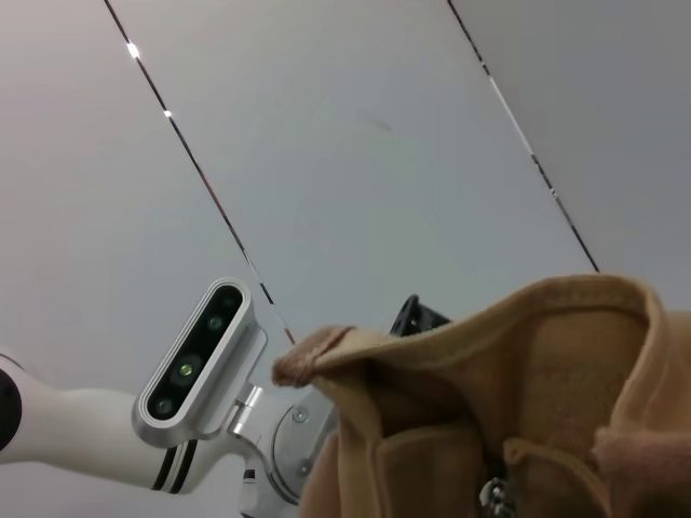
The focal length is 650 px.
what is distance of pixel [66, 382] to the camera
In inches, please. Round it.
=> 28 in.
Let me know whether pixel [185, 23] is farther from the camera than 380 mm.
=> Yes.
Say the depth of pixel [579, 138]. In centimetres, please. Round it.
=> 82 cm.
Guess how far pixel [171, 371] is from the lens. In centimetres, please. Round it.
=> 32 cm.
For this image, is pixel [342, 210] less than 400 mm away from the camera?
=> No.
